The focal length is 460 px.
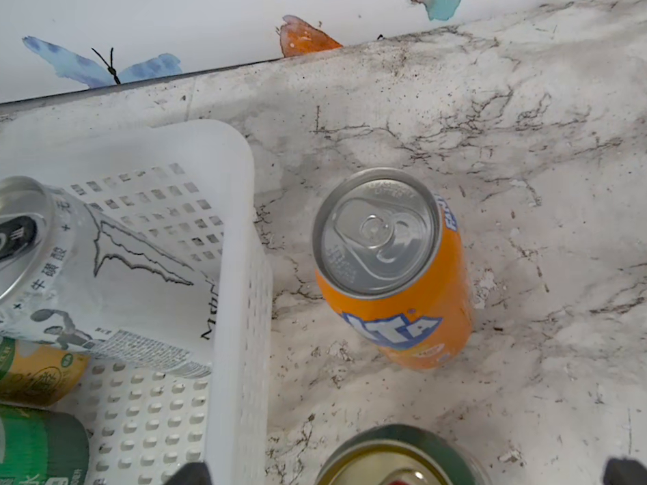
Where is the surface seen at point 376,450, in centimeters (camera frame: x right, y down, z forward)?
(1.9, 6.4, 15.3)

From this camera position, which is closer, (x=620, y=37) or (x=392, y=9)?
(x=620, y=37)

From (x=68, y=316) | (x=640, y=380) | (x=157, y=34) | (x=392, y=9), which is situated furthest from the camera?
(x=157, y=34)

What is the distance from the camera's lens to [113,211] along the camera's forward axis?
0.991 feet

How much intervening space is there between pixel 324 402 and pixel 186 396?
9.2 cm

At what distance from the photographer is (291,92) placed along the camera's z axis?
1.292ft

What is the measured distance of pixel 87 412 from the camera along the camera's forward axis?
0.336 metres

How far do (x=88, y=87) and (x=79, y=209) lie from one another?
34.7cm

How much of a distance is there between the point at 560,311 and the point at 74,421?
0.305 metres

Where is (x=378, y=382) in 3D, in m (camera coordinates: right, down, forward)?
(0.035, 0.078, 0.273)

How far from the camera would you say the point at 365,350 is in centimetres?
28.4

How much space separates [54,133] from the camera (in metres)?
0.470

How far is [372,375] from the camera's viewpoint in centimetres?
27.6

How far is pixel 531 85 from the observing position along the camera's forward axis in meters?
0.314

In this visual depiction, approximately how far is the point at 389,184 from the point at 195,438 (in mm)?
205

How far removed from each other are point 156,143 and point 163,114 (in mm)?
188

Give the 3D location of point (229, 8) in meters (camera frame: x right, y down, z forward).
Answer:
(-0.075, -0.184, 0.398)

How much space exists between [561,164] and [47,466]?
349 millimetres

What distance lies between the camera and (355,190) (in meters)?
0.192

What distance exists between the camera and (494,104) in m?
0.318

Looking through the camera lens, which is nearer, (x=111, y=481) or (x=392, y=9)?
(x=111, y=481)

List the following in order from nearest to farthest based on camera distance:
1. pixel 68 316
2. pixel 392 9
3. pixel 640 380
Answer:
pixel 68 316, pixel 640 380, pixel 392 9

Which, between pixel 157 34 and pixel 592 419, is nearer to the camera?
pixel 592 419
